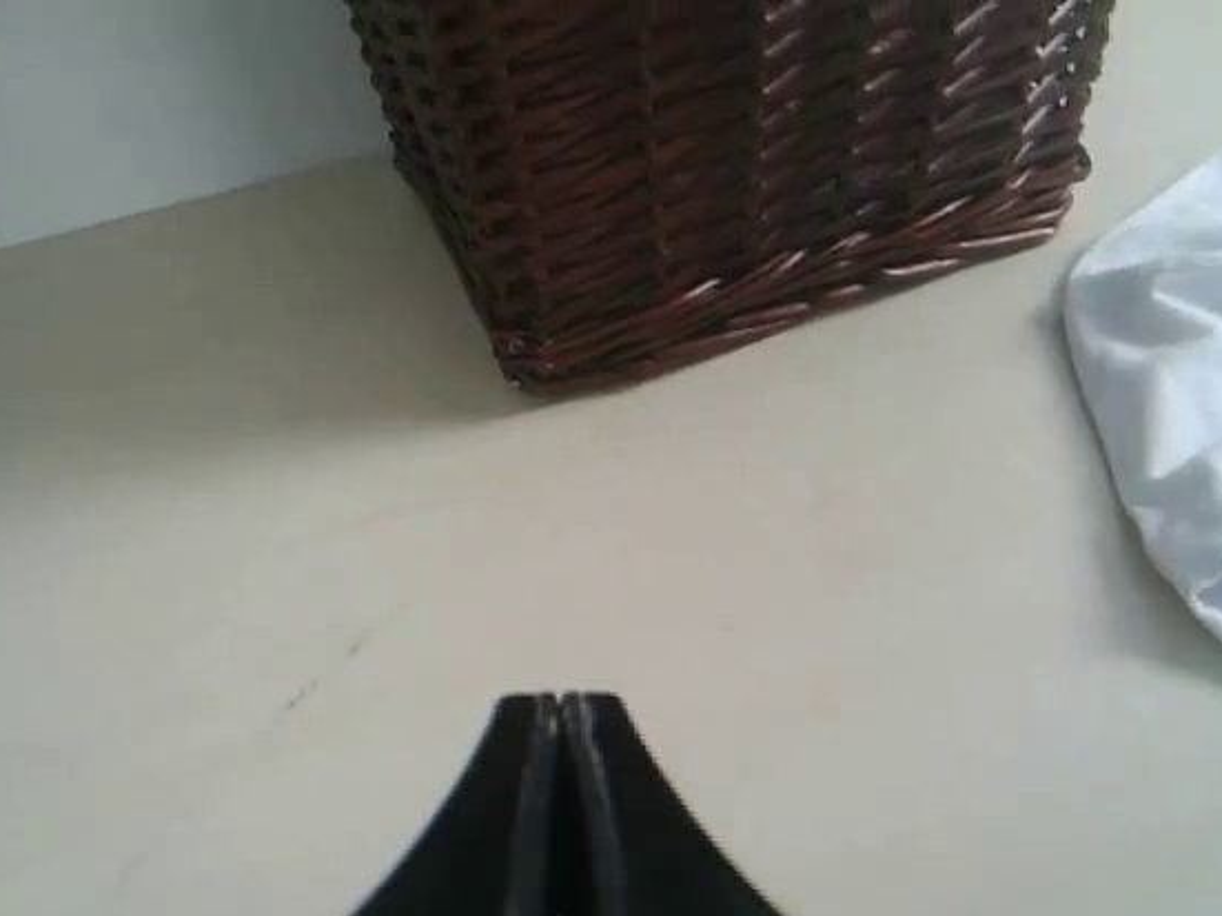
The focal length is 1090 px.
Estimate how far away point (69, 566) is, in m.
0.43
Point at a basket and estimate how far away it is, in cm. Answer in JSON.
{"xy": [735, 158], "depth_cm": 40.5}
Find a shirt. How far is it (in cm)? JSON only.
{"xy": [1176, 398], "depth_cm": 39.1}
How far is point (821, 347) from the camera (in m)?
0.47
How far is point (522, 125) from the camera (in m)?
0.37
